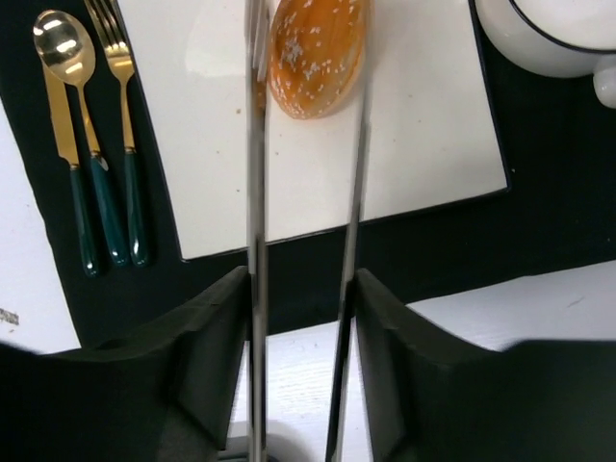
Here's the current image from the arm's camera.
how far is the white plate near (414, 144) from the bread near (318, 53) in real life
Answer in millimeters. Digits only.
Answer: 77
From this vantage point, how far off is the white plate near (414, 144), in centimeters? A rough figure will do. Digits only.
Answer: 22
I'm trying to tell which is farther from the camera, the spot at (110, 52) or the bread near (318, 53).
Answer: spot at (110, 52)
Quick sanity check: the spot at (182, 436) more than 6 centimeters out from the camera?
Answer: Yes
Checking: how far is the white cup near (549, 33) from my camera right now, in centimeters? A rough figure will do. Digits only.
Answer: 18
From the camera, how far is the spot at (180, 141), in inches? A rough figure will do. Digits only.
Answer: 10
